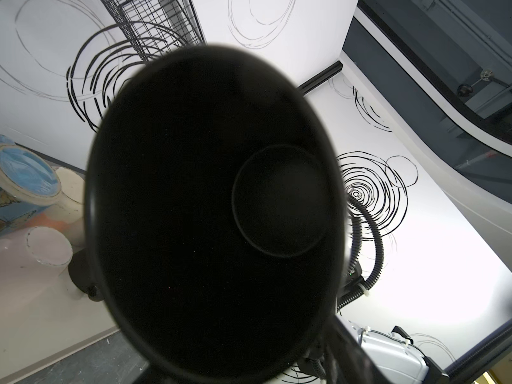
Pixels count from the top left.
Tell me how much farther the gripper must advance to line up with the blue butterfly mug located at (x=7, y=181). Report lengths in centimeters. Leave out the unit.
15.7
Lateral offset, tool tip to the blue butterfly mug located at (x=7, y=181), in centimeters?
27.4 left
